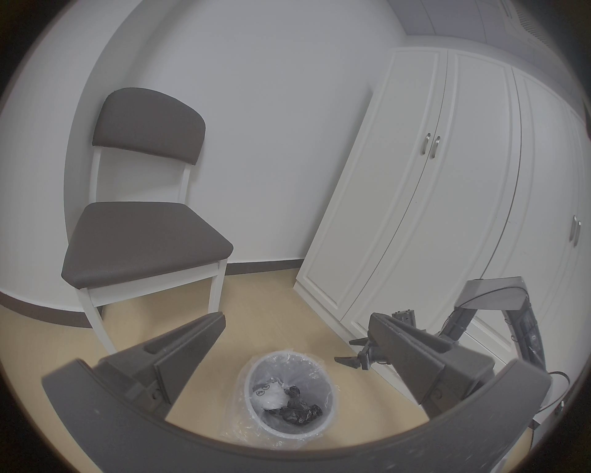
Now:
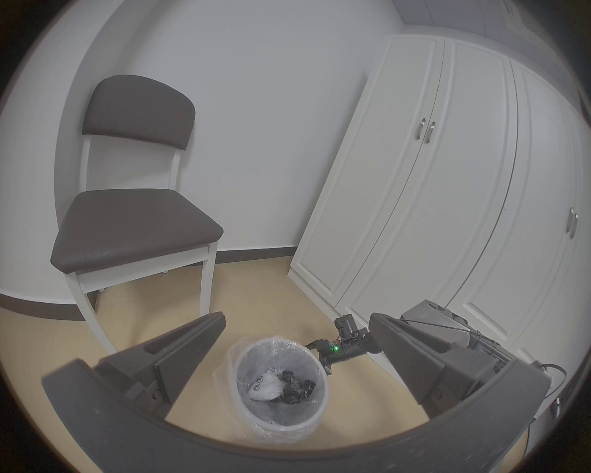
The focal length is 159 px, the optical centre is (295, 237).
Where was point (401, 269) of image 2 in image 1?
[407, 284]
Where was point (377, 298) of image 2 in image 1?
[382, 312]
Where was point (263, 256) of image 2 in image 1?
[269, 268]
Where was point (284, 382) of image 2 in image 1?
[290, 396]
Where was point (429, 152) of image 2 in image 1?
[434, 167]
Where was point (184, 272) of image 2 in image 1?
[191, 283]
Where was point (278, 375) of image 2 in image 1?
[284, 389]
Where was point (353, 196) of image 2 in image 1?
[359, 210]
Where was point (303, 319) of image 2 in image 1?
[308, 333]
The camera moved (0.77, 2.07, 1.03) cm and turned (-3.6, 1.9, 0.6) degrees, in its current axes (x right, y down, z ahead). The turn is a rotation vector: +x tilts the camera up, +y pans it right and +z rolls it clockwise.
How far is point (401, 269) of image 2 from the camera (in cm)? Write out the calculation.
In image 1: (407, 284)
Lens distortion: too large to triangulate
Depth by eye ~ 58.3 cm
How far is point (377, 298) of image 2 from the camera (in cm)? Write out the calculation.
In image 1: (382, 312)
Lens distortion: too large to triangulate
Depth by eye ~ 65.0 cm
